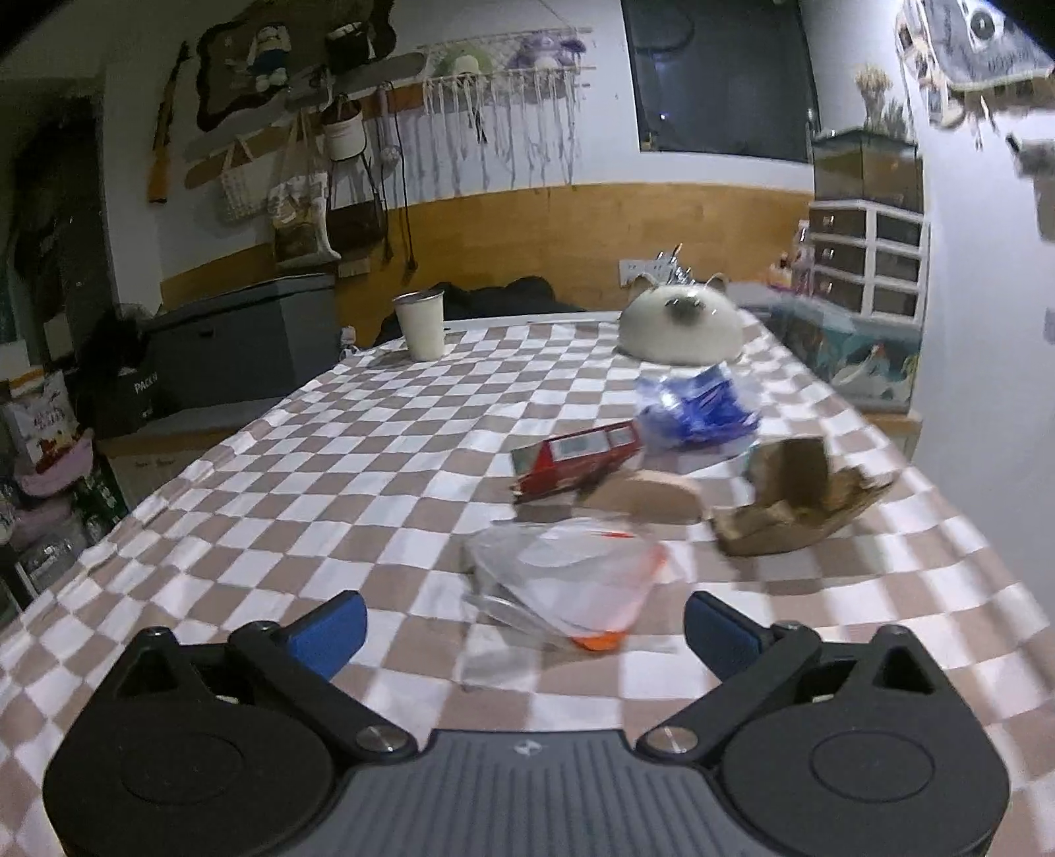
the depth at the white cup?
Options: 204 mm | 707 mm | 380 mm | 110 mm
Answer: 707 mm
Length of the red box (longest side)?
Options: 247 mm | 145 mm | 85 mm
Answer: 85 mm
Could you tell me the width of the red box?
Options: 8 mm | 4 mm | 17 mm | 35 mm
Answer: 35 mm
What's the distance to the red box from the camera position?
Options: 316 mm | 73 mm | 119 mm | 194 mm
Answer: 316 mm
